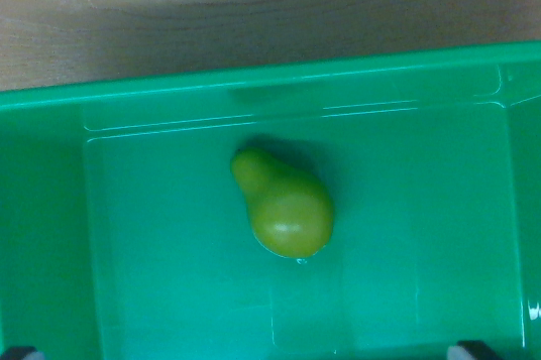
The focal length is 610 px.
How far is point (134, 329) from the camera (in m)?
0.51
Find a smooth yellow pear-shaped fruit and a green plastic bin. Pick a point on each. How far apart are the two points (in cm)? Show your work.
Smooth yellow pear-shaped fruit: pixel (290, 204), depth ≈ 45.0 cm
Green plastic bin: pixel (123, 261), depth ≈ 51.3 cm
Offset in the image plane ≈ 14.5 cm
Depth offset = 51.3 - 45.0 = 6.3 cm
Straight-line distance = sqrt(offset in the image plane^2 + depth offset^2) = sqrt(14.5^2 + 6.3^2) = 15.8 cm
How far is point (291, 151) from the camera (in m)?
0.51
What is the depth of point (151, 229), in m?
0.51
